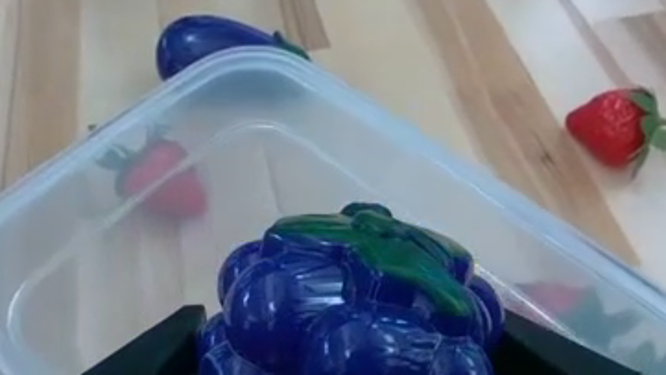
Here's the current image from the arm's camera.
**Question:** depth from camera for the surface at (113,259)
Use m. Answer in JSON.
**Answer:** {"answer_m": 0.238}

**Question:** Is the separation between the surface at (214,338) and the camera under 0.05 m? Answer in JSON.
**Answer:** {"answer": false}

**Question:** Find the distance between the surface at (419,84) and the camera. Use m. Answer in JSON.
**Answer:** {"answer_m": 0.301}

**Question:** Camera-to-surface at (567,209) range? Use m. Answer in JSON.
**Answer:** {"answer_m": 0.256}

**Question:** I want to know how far the surface at (630,187) is from the camera. Use m. Answer in JSON.
**Answer:** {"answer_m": 0.264}

**Question:** From the camera, how far is the surface at (543,174)? Use m. Answer in JSON.
**Answer:** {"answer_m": 0.268}

**Question:** Depth estimate for the surface at (356,268), please. Use m. Answer in JSON.
**Answer:** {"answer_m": 0.082}

